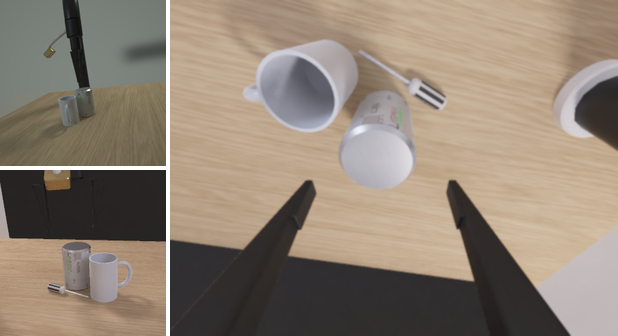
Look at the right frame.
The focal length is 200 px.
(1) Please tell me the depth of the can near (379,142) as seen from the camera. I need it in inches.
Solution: 7.0 inches
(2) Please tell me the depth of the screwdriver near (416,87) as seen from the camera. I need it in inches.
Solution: 9.3 inches
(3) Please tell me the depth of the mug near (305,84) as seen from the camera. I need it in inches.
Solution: 9.5 inches
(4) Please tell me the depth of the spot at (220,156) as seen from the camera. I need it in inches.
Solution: 12.8 inches
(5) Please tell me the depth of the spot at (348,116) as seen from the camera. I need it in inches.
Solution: 11.0 inches
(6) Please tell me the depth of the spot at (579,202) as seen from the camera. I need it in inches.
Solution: 14.3 inches
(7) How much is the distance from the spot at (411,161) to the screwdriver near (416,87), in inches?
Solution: 4.0 inches
